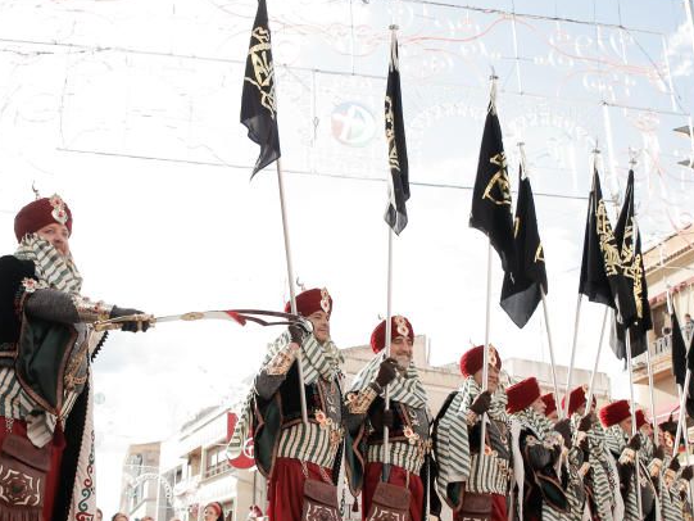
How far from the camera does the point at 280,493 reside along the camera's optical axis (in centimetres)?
511

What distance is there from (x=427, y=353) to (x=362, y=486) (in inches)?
1085

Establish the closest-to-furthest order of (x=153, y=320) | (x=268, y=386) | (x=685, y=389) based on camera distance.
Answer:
(x=153, y=320), (x=268, y=386), (x=685, y=389)

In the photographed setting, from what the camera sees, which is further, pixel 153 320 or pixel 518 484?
pixel 518 484

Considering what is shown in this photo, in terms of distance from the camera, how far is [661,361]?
84.7 ft

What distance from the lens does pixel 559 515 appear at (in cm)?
662

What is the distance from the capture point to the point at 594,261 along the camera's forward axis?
340 inches

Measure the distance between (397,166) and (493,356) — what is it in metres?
1.62

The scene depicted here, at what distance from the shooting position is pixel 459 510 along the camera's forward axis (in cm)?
620

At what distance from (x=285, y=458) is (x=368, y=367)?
3.40 feet

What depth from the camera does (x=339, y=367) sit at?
5634mm

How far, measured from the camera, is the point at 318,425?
5304 mm

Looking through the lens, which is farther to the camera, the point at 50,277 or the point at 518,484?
the point at 518,484

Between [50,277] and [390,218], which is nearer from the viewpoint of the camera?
[50,277]

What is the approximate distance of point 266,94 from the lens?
6.21 m

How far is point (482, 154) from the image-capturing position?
7.56 m

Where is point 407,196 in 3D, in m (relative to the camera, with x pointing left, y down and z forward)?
(-0.44, -0.47, 6.80)

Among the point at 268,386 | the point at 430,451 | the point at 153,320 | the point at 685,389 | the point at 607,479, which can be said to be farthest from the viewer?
the point at 685,389

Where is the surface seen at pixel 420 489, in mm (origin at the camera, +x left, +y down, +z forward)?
(-492, 1551, 6053)

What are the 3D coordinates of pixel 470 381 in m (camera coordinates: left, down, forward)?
(-0.91, 0.90, 6.71)

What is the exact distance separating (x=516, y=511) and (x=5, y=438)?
155 inches

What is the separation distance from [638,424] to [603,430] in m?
1.07

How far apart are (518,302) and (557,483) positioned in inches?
59.2
